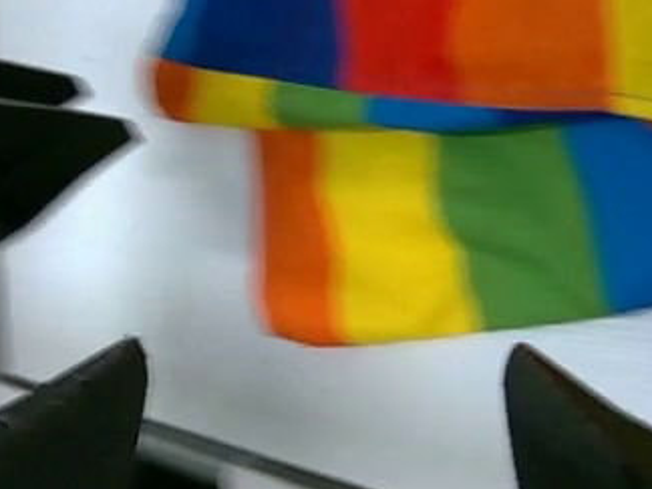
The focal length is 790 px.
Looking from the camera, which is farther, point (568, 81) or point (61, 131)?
point (61, 131)

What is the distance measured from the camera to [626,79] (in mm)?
246

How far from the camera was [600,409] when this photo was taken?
0.11 meters

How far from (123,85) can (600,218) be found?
35.2 cm

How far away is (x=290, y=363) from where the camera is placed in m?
0.43

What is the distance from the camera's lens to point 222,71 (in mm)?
422

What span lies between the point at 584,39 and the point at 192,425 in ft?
1.13

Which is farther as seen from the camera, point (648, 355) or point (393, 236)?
point (393, 236)

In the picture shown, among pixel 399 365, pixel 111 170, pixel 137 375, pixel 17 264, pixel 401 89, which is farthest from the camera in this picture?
pixel 17 264

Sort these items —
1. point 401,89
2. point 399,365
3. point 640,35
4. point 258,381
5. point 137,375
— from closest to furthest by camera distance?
point 137,375 < point 640,35 < point 401,89 < point 399,365 < point 258,381

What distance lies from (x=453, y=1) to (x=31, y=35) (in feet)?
1.43

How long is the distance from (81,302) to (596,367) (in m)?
0.41

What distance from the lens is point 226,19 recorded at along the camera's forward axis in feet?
1.37

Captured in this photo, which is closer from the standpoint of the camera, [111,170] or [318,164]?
[318,164]

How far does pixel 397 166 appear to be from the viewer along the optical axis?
359 millimetres

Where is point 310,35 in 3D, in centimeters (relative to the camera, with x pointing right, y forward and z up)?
(-0.7, 36.3, 9.5)

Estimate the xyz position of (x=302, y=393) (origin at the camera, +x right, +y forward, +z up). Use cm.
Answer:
(-1.2, 42.1, -7.9)

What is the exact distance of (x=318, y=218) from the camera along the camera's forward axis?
0.40 m

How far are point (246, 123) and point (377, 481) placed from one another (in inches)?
7.68

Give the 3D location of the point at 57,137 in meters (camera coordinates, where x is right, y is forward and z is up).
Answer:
(-0.119, 0.355, 0.047)

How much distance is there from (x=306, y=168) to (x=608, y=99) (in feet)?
0.59

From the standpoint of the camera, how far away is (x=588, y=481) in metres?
0.10

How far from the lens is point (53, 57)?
1.965ft
